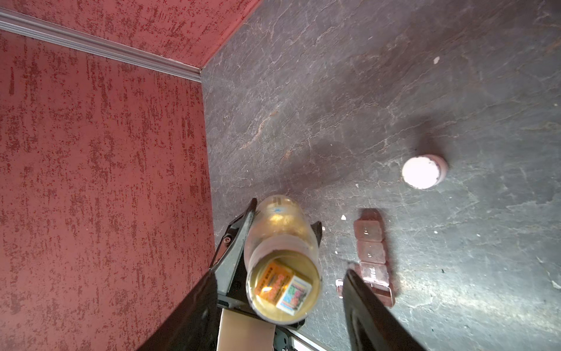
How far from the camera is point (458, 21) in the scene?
228mm

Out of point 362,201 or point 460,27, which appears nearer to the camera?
point 460,27

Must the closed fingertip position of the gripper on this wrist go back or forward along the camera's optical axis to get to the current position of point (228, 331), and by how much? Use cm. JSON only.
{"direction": "forward", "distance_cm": 7.0}

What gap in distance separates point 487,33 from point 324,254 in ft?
1.173

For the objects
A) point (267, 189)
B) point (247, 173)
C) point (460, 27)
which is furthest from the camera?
point (247, 173)

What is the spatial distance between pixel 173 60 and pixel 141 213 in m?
0.500

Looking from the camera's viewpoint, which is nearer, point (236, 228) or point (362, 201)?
point (236, 228)

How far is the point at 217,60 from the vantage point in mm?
638

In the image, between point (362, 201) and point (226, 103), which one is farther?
point (226, 103)

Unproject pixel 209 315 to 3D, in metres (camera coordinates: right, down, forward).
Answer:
(-0.029, 0.059, 0.086)

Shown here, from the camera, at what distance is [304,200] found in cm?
40.5

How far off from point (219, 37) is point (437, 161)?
0.651 metres

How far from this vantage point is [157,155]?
66.1 cm

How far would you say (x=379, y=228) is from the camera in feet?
0.919

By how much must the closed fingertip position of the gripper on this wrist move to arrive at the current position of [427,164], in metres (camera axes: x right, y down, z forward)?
(0.151, -0.056, 0.102)

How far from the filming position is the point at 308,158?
39.1 cm

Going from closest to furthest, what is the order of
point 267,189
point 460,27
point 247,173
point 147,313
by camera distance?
point 460,27
point 267,189
point 247,173
point 147,313

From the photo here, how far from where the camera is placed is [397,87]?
0.276m

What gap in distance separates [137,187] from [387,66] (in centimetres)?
70.6

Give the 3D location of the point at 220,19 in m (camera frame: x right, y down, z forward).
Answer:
(-0.157, -0.393, 0.547)

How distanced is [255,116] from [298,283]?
45.3 centimetres

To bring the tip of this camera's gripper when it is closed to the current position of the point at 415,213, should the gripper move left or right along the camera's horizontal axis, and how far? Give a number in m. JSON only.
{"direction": "right", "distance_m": 0.189}

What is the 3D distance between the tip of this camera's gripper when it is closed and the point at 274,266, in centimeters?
0.7

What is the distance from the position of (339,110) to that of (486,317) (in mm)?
308

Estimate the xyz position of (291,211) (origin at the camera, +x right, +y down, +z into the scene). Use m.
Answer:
(0.010, 0.027, 0.139)

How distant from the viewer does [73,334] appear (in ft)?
1.616

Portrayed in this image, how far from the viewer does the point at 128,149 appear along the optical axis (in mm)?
609
